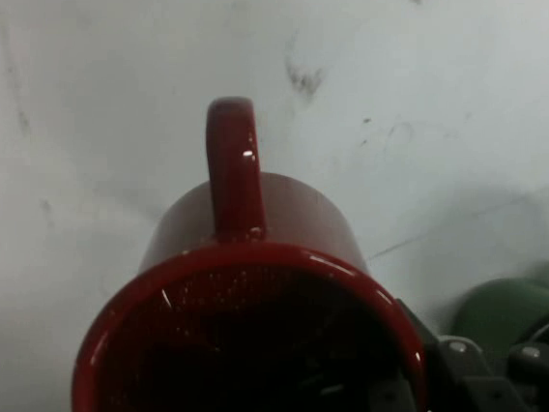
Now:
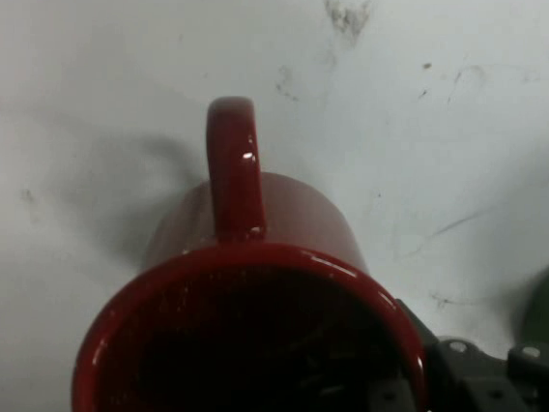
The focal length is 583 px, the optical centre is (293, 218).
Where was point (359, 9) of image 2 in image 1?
[313, 74]
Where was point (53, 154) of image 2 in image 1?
[69, 175]
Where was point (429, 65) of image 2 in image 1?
[368, 120]
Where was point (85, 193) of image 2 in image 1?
[92, 208]
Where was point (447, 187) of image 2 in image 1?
[385, 217]
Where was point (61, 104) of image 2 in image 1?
[79, 137]
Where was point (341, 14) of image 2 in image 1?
[300, 77]
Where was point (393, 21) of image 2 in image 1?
[340, 85]
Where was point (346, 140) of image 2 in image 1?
[302, 176]
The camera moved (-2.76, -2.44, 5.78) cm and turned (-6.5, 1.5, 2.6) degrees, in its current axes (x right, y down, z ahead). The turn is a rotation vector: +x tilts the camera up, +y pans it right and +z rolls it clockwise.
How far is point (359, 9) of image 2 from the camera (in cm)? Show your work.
Same point in image 1: (313, 74)
Lens distortion: small
With the camera's turn undone = (313, 74) rotated by (6.5, -1.5, -2.6) degrees = (290, 1)
Disparity in x = 290 - 359 = -69 px
Pixels from centre = 290 - 293 = -3 px
Depth = (focal length · move right - pixels from centre · move ahead) / disparity = (583 · (-2.76) - (-3) · 5.78) / (-69) = (-1609.08 - (-17.34)) / (-69) = -1591.74 / (-69) = 23.1 cm
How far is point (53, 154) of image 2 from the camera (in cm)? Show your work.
Same point in image 1: (69, 175)
Lens distortion: small
With the camera's turn undone = (69, 175) rotated by (6.5, -1.5, -2.6) degrees = (45, 118)
Disparity in y = 118 - 154 = -36 px
Pixels from centre = 118 - 218 = -100 px
Depth = (focal length · move down - pixels from centre · move ahead) / disparity = (583 · (-2.44) - (-100) · 5.78) / (-36) = (-1422.52 - (-578)) / (-36) = -844.52 / (-36) = 23.5 cm
